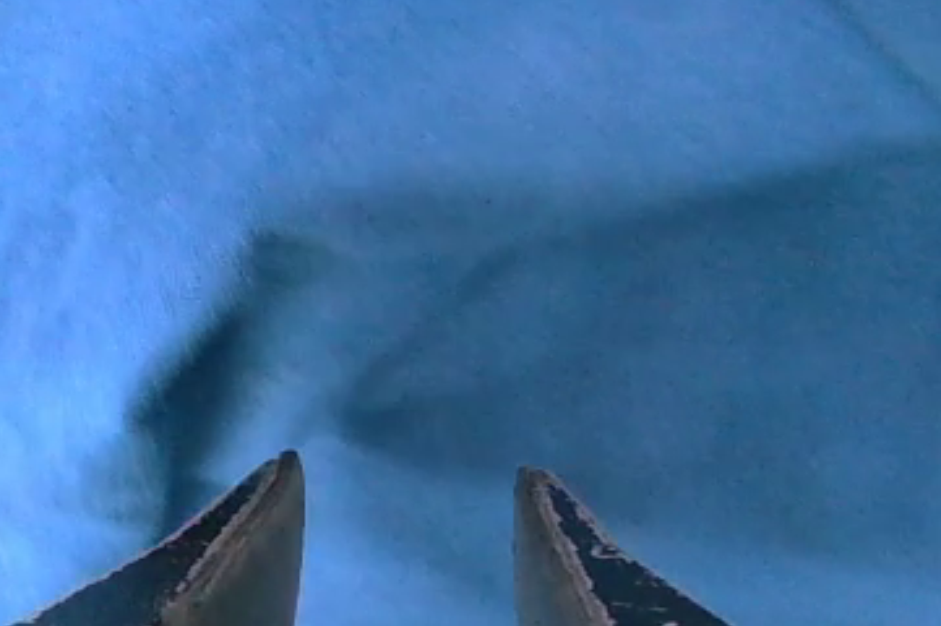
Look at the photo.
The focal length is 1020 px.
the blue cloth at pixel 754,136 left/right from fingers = right 4.4 cm
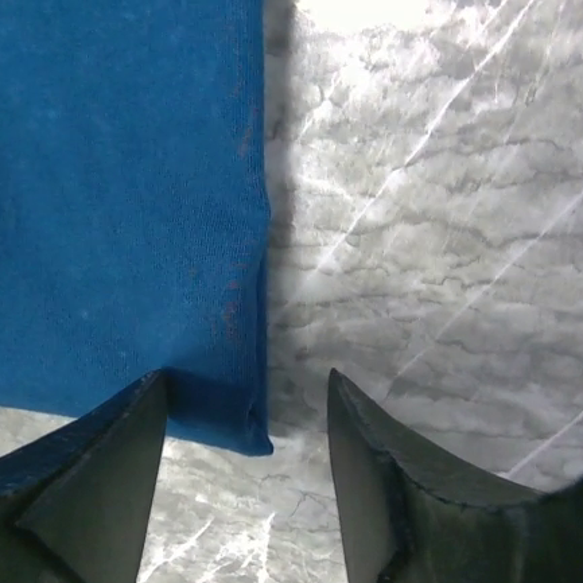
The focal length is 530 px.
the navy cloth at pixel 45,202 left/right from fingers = left 5.8 cm
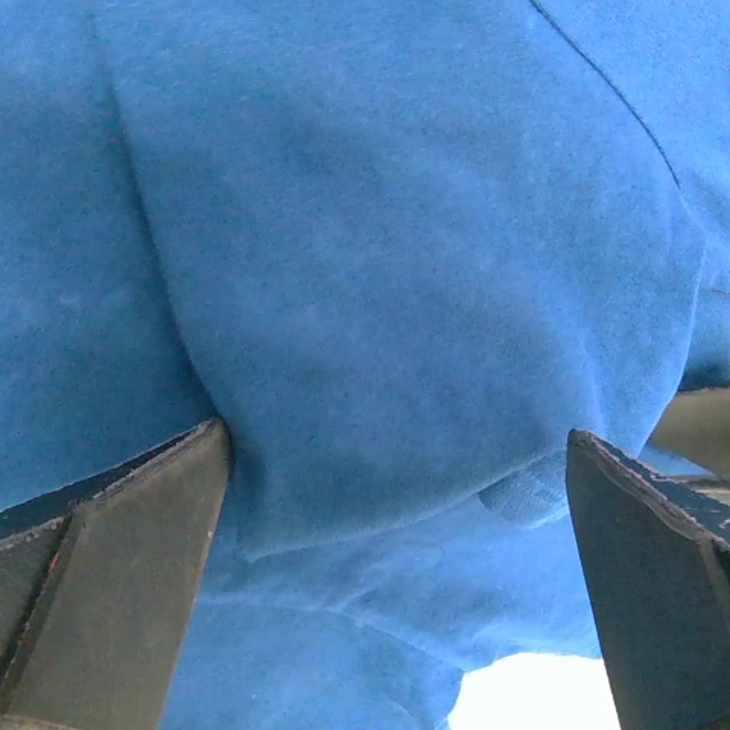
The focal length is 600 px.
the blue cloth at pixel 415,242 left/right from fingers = right 0.5 cm
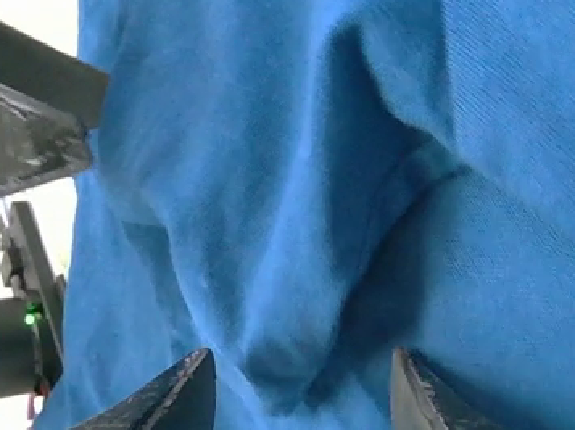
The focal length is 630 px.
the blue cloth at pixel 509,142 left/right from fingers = right 3.9 cm
